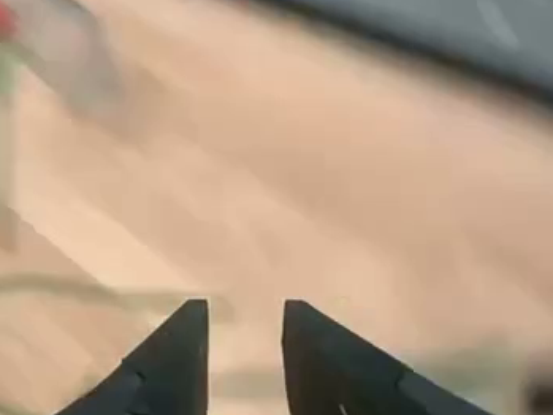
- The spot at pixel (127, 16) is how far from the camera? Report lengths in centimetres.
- 50.5 cm, roughly.
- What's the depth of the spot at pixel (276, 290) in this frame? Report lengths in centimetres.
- It's 36.8 cm away.
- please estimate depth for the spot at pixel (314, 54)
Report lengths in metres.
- 0.454 m from the camera.
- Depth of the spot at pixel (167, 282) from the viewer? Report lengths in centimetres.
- I'd estimate 37.9 cm.
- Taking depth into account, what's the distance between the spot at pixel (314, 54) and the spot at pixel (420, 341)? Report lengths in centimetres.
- ~25.1 cm
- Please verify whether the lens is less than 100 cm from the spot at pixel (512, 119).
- yes
